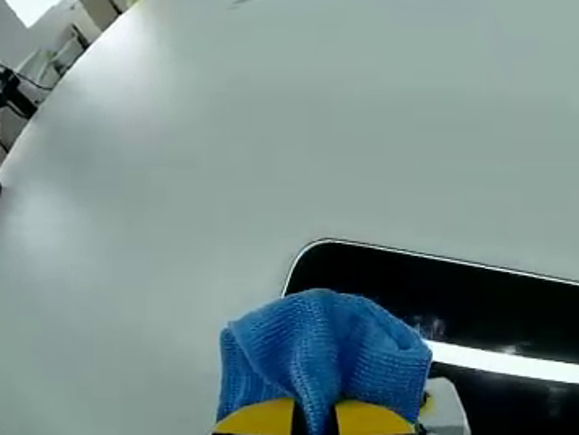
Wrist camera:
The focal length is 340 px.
Query: Is the gap between the camera and the point at [311, 70] smaller than 400mm? Reply YES or NO.
Result: YES.
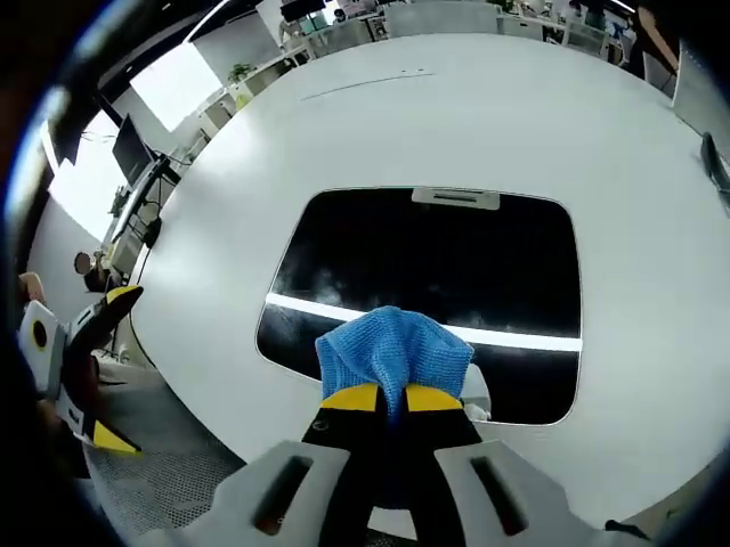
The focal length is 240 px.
Query: Is the gap between the camera and the point at [229, 158] smaller than 600mm? Reply YES or NO.
Result: YES.
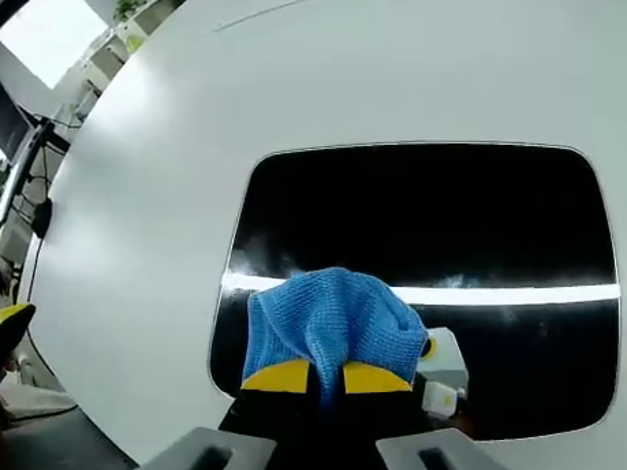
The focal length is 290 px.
Query: Is the gap between the camera and the point at [216, 245] smaller than 110mm? Reply YES or NO.
Result: NO.
